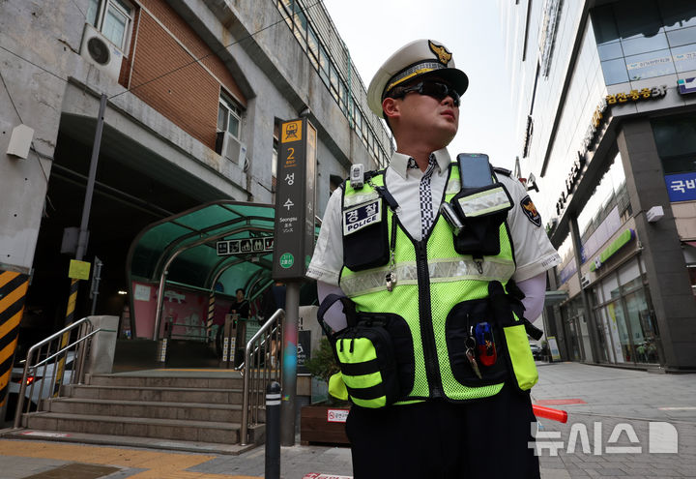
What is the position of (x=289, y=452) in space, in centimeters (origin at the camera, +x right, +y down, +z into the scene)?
(-71, 257, 500)

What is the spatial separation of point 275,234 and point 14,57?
5.74 m

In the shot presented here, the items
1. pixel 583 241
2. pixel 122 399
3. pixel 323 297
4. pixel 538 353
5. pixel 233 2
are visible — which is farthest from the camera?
pixel 538 353

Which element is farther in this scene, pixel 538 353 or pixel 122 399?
pixel 538 353

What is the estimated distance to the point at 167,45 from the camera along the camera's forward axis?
11477mm

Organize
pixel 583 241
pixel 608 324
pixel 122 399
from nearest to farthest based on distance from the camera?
pixel 122 399
pixel 608 324
pixel 583 241

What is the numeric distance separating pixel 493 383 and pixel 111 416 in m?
6.95

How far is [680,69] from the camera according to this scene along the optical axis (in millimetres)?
15008

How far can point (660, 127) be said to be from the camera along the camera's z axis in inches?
597

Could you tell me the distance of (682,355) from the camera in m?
12.8

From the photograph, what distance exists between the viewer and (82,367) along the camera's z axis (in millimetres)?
7570

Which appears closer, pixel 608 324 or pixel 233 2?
pixel 233 2

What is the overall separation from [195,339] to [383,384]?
500 inches

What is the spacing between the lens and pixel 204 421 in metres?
5.89

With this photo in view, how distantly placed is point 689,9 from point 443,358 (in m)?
20.9

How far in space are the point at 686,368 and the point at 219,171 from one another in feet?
50.8

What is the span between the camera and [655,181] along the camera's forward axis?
14.4m

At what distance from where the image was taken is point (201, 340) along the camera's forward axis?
1282cm

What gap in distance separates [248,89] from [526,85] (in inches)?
1394

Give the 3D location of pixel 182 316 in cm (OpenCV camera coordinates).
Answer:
(-495, 231, 1233)

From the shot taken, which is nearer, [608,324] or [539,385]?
[539,385]

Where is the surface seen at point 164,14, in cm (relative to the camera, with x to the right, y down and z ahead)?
(-510, -624, 1150)

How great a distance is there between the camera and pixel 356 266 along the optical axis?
162cm
